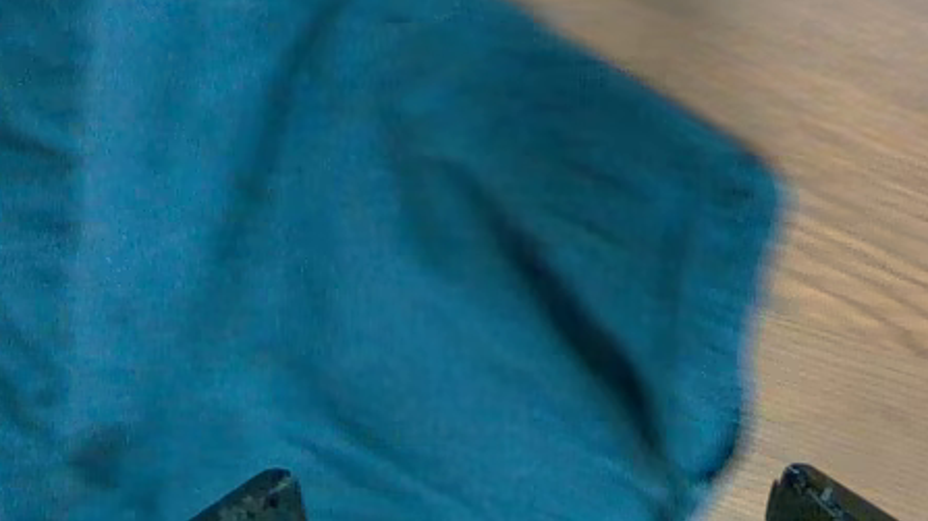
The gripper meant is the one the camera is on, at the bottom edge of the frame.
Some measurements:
The camera is separated from the cloth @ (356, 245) by 33.9 cm.
The horizontal offset in the image from the tool tip to the cloth is 9.2 cm left.
